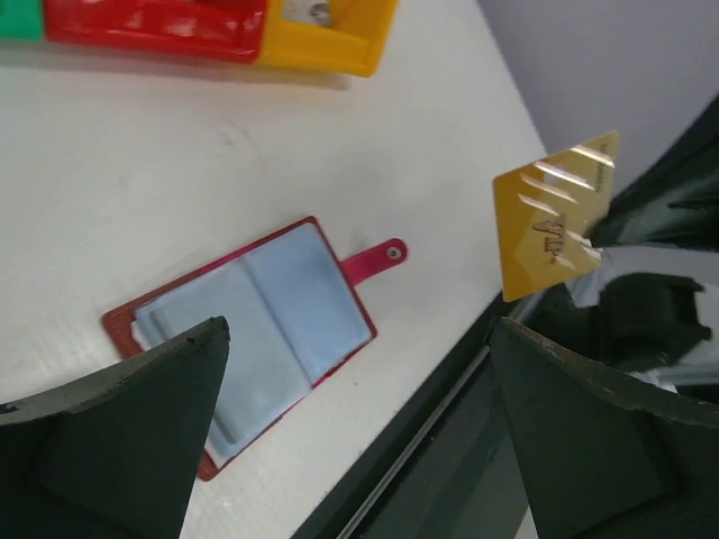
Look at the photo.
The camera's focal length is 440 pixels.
camera to the gold card at (x=556, y=215) distance pls
a: 0.343 metres
b: 0.200 metres
=> b
camera to the spot at pixel (x=54, y=460) distance pls
a: 0.031 metres
b: 0.067 metres
=> b
camera to the spot at pixel (x=112, y=36) distance pls
a: 0.228 metres
b: 0.117 metres
=> a
camera to the spot at pixel (x=236, y=400) distance pls
a: 0.424 metres
b: 0.728 metres
c: 1.251 metres
d: 0.246 metres
=> d
camera to the spot at pixel (x=699, y=170) distance pls
a: 0.192 metres
b: 0.053 metres
c: 0.101 metres
=> a
